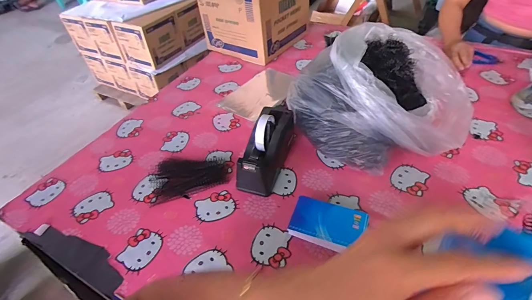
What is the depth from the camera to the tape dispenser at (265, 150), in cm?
66.9
